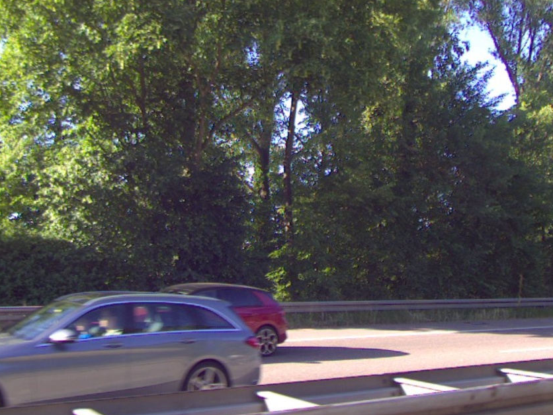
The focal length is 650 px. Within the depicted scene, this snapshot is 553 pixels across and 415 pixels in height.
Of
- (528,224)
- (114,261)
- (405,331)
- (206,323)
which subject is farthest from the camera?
(528,224)

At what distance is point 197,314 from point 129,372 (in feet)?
4.48

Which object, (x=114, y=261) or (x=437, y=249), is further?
(x=437, y=249)

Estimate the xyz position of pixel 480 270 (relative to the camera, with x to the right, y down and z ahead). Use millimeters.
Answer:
(8534, 2598, 28567)

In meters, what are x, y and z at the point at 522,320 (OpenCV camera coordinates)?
(8.10, 3.66, 22.54)

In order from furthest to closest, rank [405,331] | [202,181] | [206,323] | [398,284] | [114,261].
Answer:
[398,284]
[202,181]
[114,261]
[405,331]
[206,323]

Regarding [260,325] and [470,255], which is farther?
[470,255]

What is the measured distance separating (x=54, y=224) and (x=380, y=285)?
1241 cm

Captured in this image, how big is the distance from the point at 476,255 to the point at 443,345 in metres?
13.9

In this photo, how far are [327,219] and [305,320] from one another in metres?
14.0

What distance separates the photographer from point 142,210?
20095mm

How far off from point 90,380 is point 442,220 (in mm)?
22707

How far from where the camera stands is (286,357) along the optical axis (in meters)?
8.68

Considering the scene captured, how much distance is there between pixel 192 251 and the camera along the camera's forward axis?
2050cm

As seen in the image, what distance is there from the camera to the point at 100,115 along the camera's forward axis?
61.5 ft

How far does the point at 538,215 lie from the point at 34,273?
23.0m

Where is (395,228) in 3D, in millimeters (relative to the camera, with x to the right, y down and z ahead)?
(4478, 811, 25665)

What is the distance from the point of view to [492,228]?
2891cm

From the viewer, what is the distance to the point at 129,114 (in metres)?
18.9

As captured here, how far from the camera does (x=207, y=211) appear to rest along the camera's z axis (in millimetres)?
21002

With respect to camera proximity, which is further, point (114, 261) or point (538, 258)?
point (538, 258)

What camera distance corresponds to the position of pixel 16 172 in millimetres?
21033

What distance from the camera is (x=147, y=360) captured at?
7473 mm
